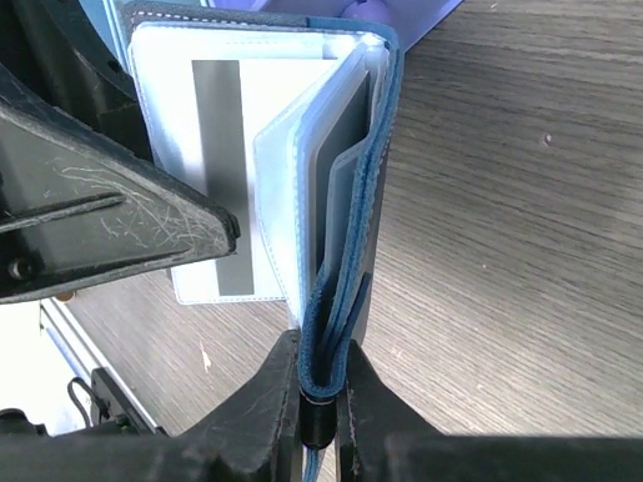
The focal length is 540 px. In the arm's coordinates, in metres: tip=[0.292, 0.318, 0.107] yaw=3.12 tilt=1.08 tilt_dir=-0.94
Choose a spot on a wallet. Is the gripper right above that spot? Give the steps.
Wallet: pixel (269, 88)
Spot straight below the gripper: (502, 311)
Offset right in the image ≈ -0.012 m
Offset up in the image ≈ 0.070 m
Image right, in the arm's axes = (cos(yaw), sin(yaw)) = (cos(3.12), sin(3.12)) = (-1.000, 0.022)
Image up, in the arm's axes = (-sin(yaw), cos(yaw)) = (-0.022, -1.000)
Move = offset right × image right + offset up × image up = -0.012 × (-1.000, 0.022) + 0.070 × (-0.022, -1.000) = (0.010, -0.070) m
Target = tip + move = (0.292, 0.318) + (0.010, -0.070) = (0.302, 0.248) m
Length of the move = √(0.010² + (-0.070)²) = 0.071 m
Lined up (within 0.02 m)? 0.071 ≥ 0.02, so no
